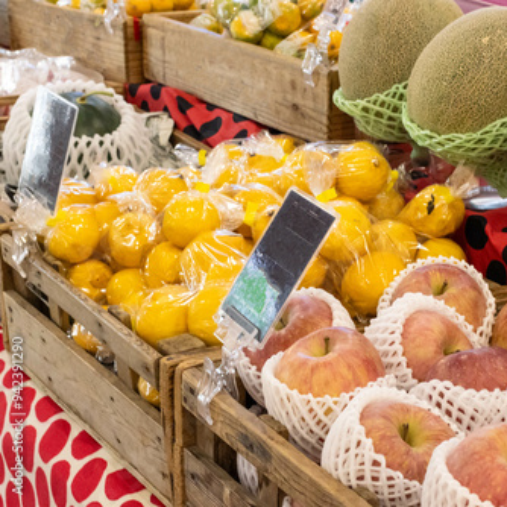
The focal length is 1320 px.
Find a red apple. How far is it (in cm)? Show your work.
Location: (330, 363)
Edges: (275, 369), (380, 358)
Size in pixels = √((380 − 275)² + (369 − 358)²) = 106 px
Real size ≈ 8.3 cm
Distance = focal length × real size / size in pixels = 1320 × 8.3 / 106 = 103.4 cm
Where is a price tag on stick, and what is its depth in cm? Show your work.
Location: (264, 287)
Edges: (198, 409), (313, 199)
Size in pixels = √((313 − 198)² + (409 − 199)²) = 239 px
Real size ≈ 19.4 cm
Distance = focal length × real size / size in pixels = 1320 × 19.4 / 239 = 107.1 cm
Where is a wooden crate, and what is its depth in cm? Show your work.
Location: (242, 78)
Edges: (144, 35), (354, 129)
Size in pixels = √((354 − 144)² + (129 − 35)²) = 230 px
Real size ≈ 29.5 cm
Distance = focal length × real size / size in pixels = 1320 × 29.5 / 230 = 169.3 cm
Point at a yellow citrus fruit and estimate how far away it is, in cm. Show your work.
Location: (434, 211)
Edges: (398, 216), (463, 208)
Size in pixels = √((463 − 398)² + (216 − 208)²) = 65 px
Real size ≈ 6.8 cm
Distance = focal length × real size / size in pixels = 1320 × 6.8 / 65 = 138.1 cm
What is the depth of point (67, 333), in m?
1.362
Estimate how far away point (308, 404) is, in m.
1.020
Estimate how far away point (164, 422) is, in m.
1.164
